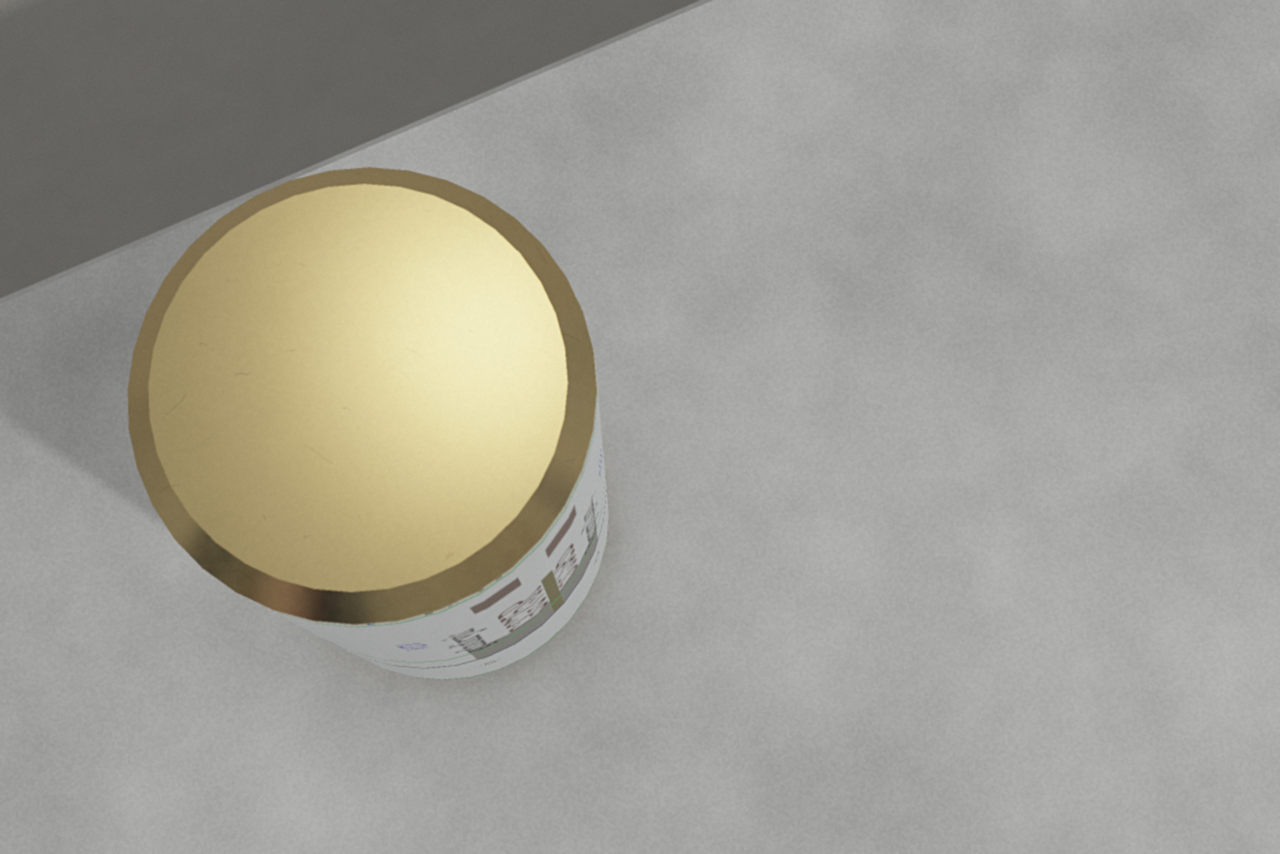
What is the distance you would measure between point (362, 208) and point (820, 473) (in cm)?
14.5

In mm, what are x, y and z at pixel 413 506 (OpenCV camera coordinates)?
(-31, 11, 241)

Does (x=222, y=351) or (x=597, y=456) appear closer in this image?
(x=222, y=351)

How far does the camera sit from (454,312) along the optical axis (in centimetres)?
24.7

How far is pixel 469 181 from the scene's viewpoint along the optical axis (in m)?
0.379

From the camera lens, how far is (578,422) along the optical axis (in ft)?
0.805

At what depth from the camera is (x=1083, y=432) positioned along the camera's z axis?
36.8cm

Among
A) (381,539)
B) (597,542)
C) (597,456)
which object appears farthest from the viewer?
(597,542)

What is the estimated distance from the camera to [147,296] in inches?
14.70

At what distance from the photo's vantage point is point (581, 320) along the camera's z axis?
250mm

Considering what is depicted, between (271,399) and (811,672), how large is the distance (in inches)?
5.99

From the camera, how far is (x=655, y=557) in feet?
1.189

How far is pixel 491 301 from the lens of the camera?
0.247 meters

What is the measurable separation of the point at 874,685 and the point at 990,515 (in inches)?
1.68

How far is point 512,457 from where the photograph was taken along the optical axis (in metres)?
0.242

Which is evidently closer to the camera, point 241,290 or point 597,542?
point 241,290

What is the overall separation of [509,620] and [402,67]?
53.5 cm

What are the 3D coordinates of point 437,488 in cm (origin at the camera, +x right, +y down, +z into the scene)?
(-2.8, 0.8, 24.1)

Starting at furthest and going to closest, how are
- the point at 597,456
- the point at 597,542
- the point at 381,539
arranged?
the point at 597,542 → the point at 597,456 → the point at 381,539

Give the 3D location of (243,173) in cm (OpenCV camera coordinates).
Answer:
(-18.2, -11.7, 81.2)

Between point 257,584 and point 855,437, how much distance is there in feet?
0.529

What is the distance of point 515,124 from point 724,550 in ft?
0.337
